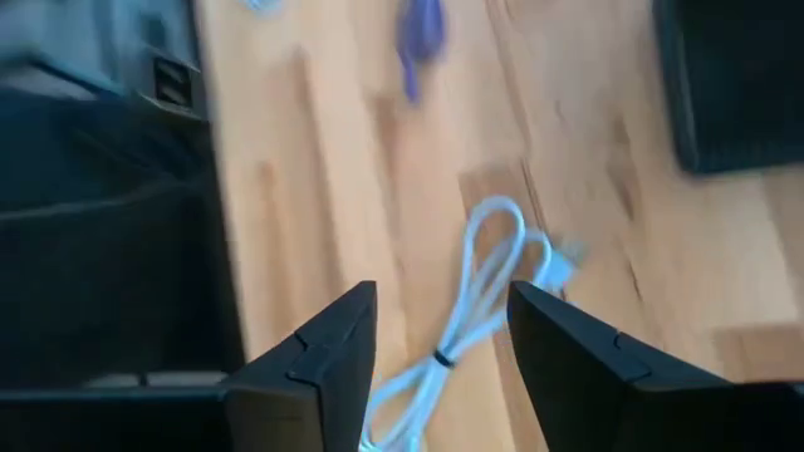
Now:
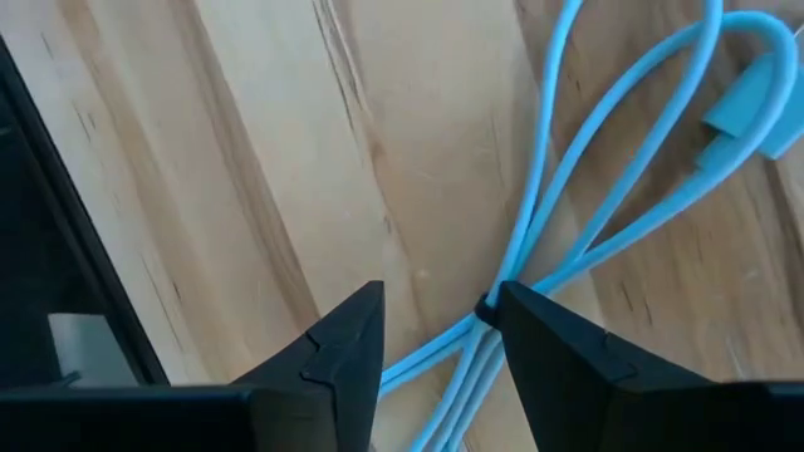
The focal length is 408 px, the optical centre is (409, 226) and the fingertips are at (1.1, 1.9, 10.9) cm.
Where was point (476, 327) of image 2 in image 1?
[433, 362]
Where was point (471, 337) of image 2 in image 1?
[430, 368]
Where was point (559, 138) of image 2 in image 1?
[476, 266]
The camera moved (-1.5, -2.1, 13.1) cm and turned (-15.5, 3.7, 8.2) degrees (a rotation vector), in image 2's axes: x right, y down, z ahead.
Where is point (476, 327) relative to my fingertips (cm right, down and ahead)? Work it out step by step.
In image 1: (433, 362)
Lens distortion: small
With the camera's turn undone = (433, 362) rotated by (15.5, -3.7, -8.2) degrees = (417, 244)
Parallax in y = 244 - 327 = -83 px
Pixels from centre = 244 - 226 = 18 px
Depth = (focal length × move down - pixels from centre × move ahead) / parallax = (408 × (-2.1) - 18 × 13.1) / (-83) = (-856.8 - 235.8) / (-83) = -1092.6 / (-83) = 13.2 cm
Right of the camera = (x - centre x) × depth / focal length = (476 - 409) × 13.2 / 408 = 2.2 cm
Down from the camera = (y - centre y) × depth / focal length = (327 - 226) × 13.2 / 408 = 3.3 cm
Offset = (right, down, depth) - fingertips = (2.2, 3.3, 13.2) - (1.1, 1.9, 10.9) = (1.1, 1.4, 2.3) cm
Between the fingers? no
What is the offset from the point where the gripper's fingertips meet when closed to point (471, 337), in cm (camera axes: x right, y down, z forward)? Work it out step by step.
In image 1: (430, 368)
Lens distortion: small
With the camera's turn undone = (430, 368) rotated by (15.5, -3.7, -8.2) degrees = (414, 250)
Parallax in y = 250 - 337 = -87 px
Pixels from centre = 250 - 226 = 24 px
Depth = (focal length × move down - pixels from centre × move ahead) / parallax = (408 × (-2.1) - 24 × 13.1) / (-87) = (-856.8 - 314.4) / (-87) = -1171.2 / (-87) = 13.5 cm
Right of the camera = (x - centre x) × depth / focal length = (471 - 409) × 13.5 / 408 = 2.1 cm
Down from the camera = (y - centre y) × depth / focal length = (337 - 226) × 13.5 / 408 = 3.7 cm
Offset = (right, down, depth) - fingertips = (2.1, 3.7, 13.5) - (1.1, 1.9, 10.9) = (1.0, 1.8, 2.6) cm
Between the fingers? no
